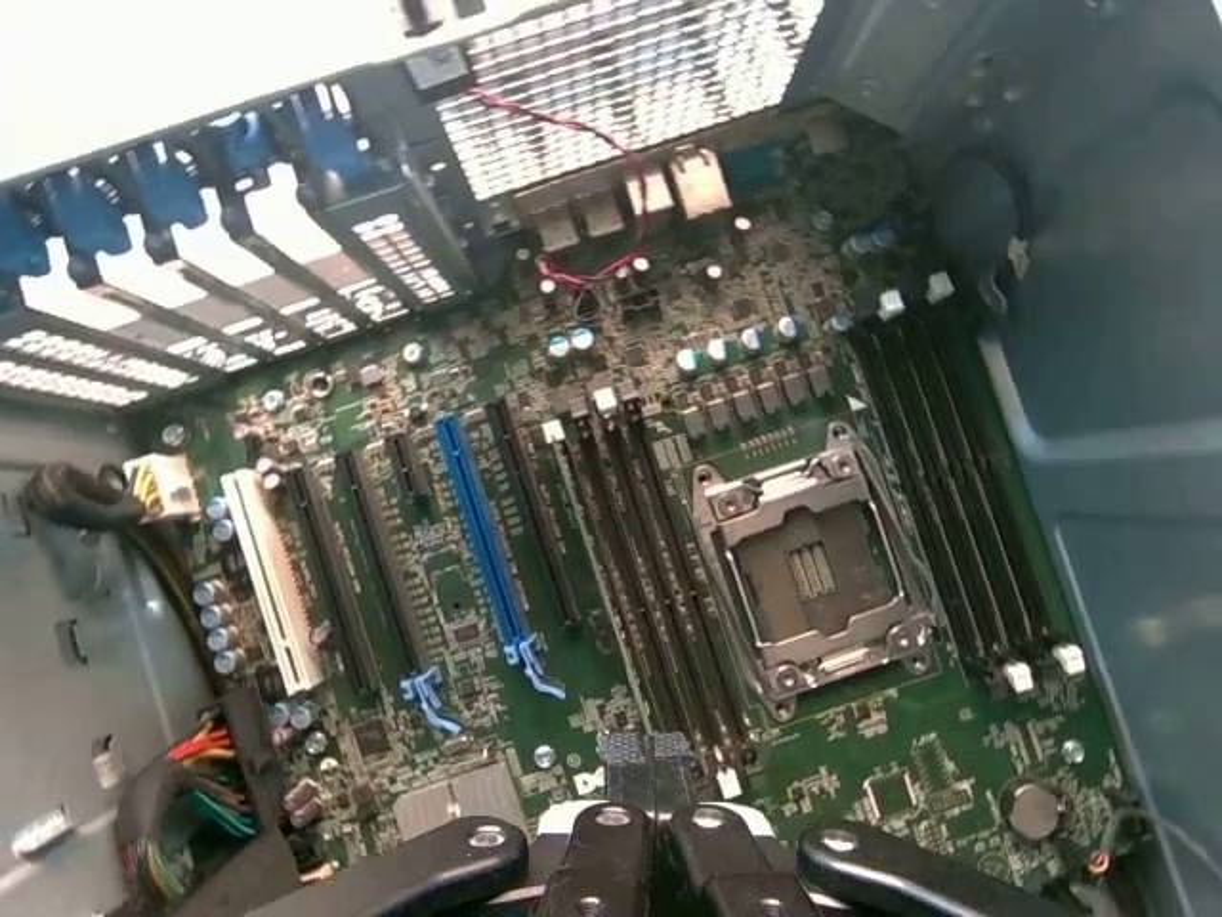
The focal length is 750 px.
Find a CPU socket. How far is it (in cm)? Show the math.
Location: (804, 543)
Endpoints: (783, 467), (850, 674)
Size in pixels = sqrt((850 - 783)^2 + (674 - 467)^2) = 218 px
True size ≈ 8.3 cm
Distance = focal length * true size / size in pixels = 750 * 8.3 / 218 = 28.6 cm
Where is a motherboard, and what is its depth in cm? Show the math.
Location: (701, 501)
Endpoints: (274, 727), (1018, 478)
Size in pixels = sqrt((1018 - 274)^2 + (727 - 478)^2) = 785 px
True size ≈ 30.5 cm
Distance = focal length * true size / size in pixels = 750 * 30.5 / 785 = 29.1 cm
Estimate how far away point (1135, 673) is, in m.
0.268
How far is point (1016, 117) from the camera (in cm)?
23.4
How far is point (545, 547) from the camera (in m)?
0.285
